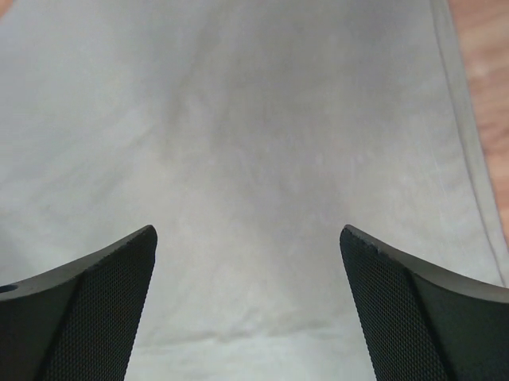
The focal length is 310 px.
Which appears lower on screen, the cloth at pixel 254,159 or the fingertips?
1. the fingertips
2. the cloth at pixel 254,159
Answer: 1.
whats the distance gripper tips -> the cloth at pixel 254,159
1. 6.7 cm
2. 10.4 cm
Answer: 1.
